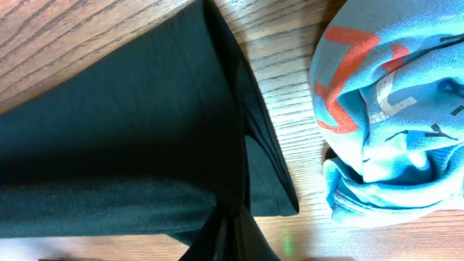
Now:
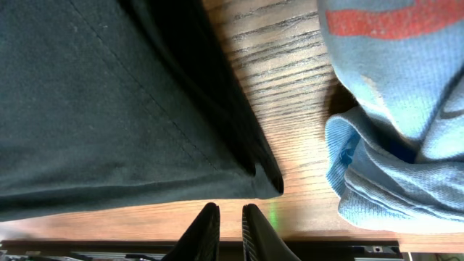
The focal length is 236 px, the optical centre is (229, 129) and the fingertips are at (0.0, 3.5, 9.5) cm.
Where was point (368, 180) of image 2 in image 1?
[344, 196]
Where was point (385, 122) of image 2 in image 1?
[349, 164]
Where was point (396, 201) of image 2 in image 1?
[357, 205]
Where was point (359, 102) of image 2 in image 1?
[337, 154]
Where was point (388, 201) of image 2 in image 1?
[354, 206]
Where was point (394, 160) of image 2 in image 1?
[354, 183]
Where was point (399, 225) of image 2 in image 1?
[360, 220]
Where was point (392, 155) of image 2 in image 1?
[353, 180]
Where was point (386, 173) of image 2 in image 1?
[351, 191]
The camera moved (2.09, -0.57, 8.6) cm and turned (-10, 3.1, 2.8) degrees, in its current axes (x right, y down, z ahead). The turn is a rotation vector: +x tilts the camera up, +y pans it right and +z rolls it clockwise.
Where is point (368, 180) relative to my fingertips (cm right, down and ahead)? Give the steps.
Same point in image 1: (344, 196)
Lens distortion: small
With the camera's turn undone = (344, 196) rotated by (10, -3.1, -2.8) degrees = (327, 147)
Parallax in x = 327 - 368 = -41 px
Pixels from centre = 327 - 229 = 98 px
Depth = (focal length * move right - pixels from centre * move ahead) / parallax = (236 * 2.09 - 98 * 8.6) / (-41) = (493.24 - 842.8) / (-41) = -349.56 / (-41) = 8.5 cm
Right of the camera = (x - centre x) * depth / focal length = (368 - 229) * 8.5 / 236 = 5.0 cm
Down from the camera = (y - centre y) * depth / focal length = (180 - 129) * 8.5 / 236 = 1.8 cm
Offset = (right, down, depth) - fingertips = (5.0, 1.8, 8.5) - (0.0, 3.5, 9.5) = (5.0, -1.7, -1.0) cm
Between the fingers? no
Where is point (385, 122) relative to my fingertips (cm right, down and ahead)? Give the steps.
Same point in image 1: (349, 164)
Lens distortion: small
With the camera's turn undone = (349, 164) rotated by (10, -3.1, -2.8) degrees = (333, 117)
Parallax in x = 333 - 385 = -52 px
Pixels from centre = 333 - 229 = 104 px
Depth = (focal length * move right - pixels from centre * move ahead) / parallax = (236 * 2.09 - 104 * 8.6) / (-52) = (493.24 - 894.4) / (-52) = -401.16 / (-52) = 7.7 cm
Right of the camera = (x - centre x) * depth / focal length = (385 - 229) * 7.7 / 236 = 5.1 cm
Down from the camera = (y - centre y) * depth / focal length = (122 - 129) * 7.7 / 236 = -0.2 cm
Offset = (right, down, depth) - fingertips = (5.1, -0.2, 7.7) - (0.0, 3.5, 9.5) = (5.1, -3.7, -1.8) cm
Between the fingers? no
